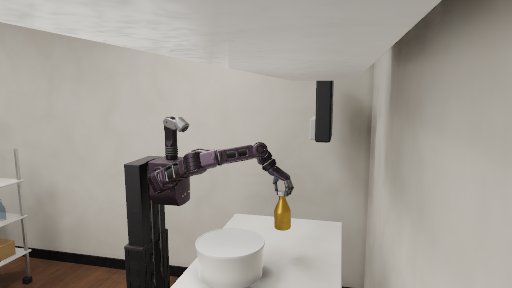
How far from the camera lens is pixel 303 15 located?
9.82 inches

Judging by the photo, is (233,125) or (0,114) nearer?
(233,125)

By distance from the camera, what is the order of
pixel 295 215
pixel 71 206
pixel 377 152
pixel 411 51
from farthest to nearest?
1. pixel 71 206
2. pixel 295 215
3. pixel 377 152
4. pixel 411 51

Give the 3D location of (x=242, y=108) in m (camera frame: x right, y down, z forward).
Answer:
(-0.111, -0.292, 2.902)

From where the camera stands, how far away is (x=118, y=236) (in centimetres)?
337.7

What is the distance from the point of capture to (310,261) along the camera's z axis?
146.0 centimetres

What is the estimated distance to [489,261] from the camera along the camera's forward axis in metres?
0.52

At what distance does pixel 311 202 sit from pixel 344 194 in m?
0.27

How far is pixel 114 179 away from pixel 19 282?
1226 mm

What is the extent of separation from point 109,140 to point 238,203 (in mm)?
1334

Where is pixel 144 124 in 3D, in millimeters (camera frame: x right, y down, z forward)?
(-992, -174, 3138)

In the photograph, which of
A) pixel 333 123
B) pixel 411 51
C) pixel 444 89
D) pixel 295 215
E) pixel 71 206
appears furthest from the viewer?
pixel 71 206

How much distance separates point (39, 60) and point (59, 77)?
26.1cm

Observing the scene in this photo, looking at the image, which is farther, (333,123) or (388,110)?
(333,123)

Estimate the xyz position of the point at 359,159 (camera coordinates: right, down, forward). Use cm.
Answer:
(80.4, 12.0, 273.8)

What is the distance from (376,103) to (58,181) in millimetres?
3018

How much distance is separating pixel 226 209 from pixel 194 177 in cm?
39.6

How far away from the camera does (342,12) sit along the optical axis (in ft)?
0.79

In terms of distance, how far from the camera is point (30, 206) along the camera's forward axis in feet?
11.74

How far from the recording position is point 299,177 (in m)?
2.87

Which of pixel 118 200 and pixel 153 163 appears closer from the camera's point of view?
pixel 153 163

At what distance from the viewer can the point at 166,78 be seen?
3.02 meters

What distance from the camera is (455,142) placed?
2.275 ft
